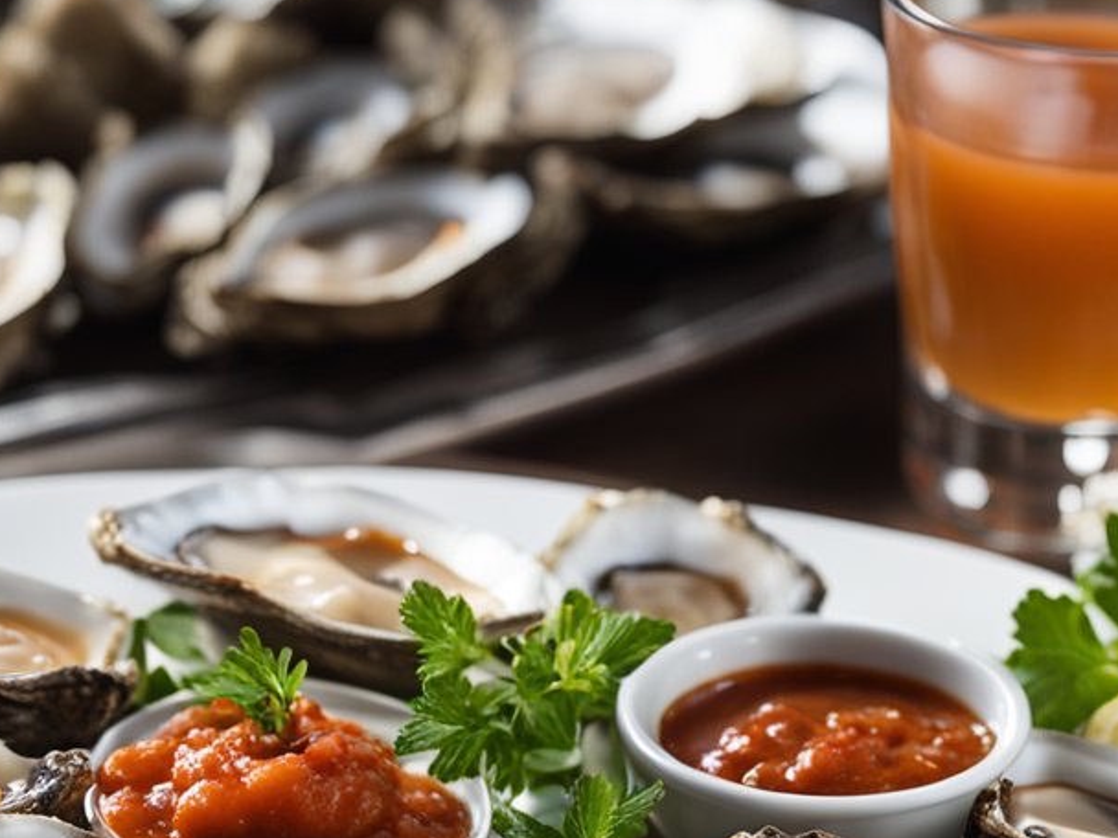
Operator: depth of the white bowl at (797, 813)
Give it in inches.
Robot: 21.4 in
Operator: Range to the spot at (256, 81) in inches?
Robot: 34.7 in
Operator: From the camera's point of view, is the parsley sprig at (547, 756) or the orange juice in glass at (1071, 228) farther away?
Robot: The orange juice in glass
Operator: Please report the distance between the lens and the spot at (826, 785). Give it in inches.
Robot: 21.8 in
Operator: Straight-line distance, the orange juice in glass at (1071, 228) to the parsley sprig at (547, 756) in inches?
Robot: 7.0 in
Operator: How far is the spot at (383, 45) from me, looking through this camera in inches?
Robot: 36.1 in
